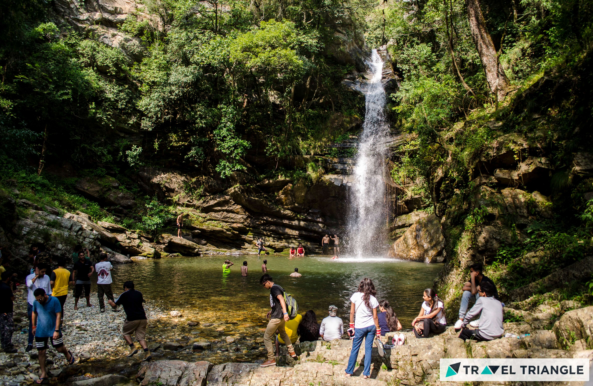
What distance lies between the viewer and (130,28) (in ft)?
85.3

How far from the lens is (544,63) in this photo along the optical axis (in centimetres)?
1141

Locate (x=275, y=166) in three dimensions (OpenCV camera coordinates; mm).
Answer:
(-1727, -2159, 24984)

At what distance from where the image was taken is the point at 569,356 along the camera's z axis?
378cm

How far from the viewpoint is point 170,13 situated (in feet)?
89.2

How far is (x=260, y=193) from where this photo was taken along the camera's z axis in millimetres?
23688

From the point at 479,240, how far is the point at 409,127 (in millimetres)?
15120

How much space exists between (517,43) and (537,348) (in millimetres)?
16434

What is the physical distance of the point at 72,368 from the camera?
5.42 meters

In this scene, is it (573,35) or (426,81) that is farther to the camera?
(426,81)

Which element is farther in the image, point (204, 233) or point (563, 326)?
point (204, 233)

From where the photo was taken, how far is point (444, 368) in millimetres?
4617

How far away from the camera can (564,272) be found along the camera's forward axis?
618 cm

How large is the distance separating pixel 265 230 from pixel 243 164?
532 centimetres

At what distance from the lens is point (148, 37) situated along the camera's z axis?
87.5 ft

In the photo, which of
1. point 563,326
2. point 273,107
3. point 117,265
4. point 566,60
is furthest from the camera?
point 273,107

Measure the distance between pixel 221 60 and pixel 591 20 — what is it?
20087 mm

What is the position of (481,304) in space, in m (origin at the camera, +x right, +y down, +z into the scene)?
(3.03, 1.82, 5.08)

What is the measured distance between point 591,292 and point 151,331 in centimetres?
874

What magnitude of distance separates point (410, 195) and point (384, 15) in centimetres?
2413

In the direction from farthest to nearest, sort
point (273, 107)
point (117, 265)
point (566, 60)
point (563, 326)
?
point (273, 107) > point (117, 265) > point (566, 60) > point (563, 326)

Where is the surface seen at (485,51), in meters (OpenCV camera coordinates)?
(7.15, -5.38, 11.79)

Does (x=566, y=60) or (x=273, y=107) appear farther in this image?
(x=273, y=107)
